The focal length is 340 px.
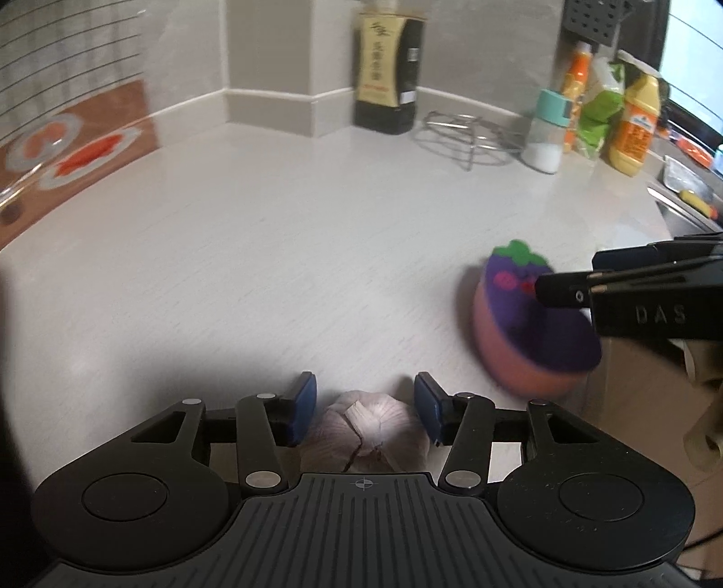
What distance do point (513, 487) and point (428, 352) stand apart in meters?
0.136

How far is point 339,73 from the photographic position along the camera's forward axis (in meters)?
0.405

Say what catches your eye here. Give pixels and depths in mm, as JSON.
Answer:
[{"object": "garlic bulb", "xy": [366, 431], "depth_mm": 128}]

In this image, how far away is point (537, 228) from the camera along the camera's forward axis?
0.974 ft

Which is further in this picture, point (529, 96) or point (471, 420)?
point (529, 96)

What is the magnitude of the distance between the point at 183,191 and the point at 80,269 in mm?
138

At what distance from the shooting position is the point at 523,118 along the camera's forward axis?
435mm

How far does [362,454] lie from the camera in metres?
0.125

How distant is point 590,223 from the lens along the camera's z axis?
0.321 m

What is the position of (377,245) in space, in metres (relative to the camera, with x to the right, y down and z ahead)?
(0.012, -0.037, 0.258)

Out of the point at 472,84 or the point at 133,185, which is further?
the point at 472,84

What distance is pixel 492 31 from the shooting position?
0.355 metres

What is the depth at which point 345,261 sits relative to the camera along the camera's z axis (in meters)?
0.243

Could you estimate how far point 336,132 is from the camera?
1.451 feet

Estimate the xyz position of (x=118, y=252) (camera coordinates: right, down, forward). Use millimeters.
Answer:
(-210, -37, 238)

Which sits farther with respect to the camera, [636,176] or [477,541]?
[636,176]

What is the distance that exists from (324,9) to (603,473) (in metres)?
0.491

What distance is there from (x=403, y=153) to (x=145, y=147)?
36.3cm
